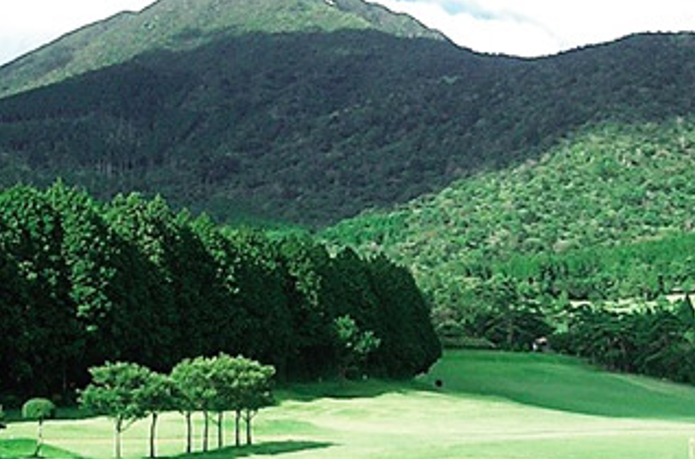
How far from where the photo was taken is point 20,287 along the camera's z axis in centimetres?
8015

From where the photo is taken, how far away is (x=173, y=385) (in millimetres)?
64765

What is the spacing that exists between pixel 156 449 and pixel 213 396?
20.9ft

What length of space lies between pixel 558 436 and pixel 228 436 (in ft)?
64.8

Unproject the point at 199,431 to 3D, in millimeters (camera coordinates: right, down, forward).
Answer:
(-9000, 12372, 76438)

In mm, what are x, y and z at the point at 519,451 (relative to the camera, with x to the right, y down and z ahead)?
(8984, 11619, 64817)

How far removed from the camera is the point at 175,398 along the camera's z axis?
214 feet

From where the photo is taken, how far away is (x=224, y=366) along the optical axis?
65766 millimetres

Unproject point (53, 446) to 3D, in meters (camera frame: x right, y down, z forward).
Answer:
(-15.15, 11.24, 64.83)

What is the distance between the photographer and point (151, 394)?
63946mm

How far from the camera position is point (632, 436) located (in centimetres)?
7257

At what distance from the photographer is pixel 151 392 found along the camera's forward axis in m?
63.9

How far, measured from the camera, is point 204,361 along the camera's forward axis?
66.4 meters

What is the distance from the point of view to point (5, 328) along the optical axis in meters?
78.6
